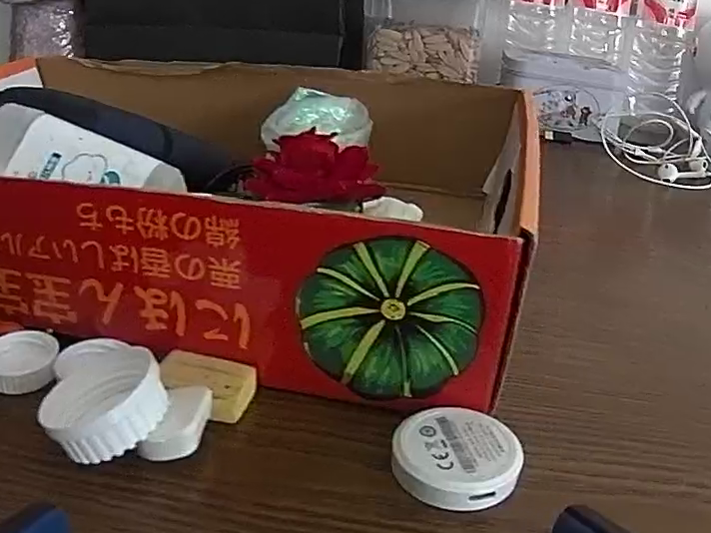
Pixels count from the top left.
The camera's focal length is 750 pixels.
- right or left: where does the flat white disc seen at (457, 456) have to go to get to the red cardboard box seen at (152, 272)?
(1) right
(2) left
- 2
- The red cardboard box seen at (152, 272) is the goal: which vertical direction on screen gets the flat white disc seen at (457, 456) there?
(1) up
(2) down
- 1
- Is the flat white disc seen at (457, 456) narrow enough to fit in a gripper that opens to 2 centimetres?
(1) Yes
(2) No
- 2
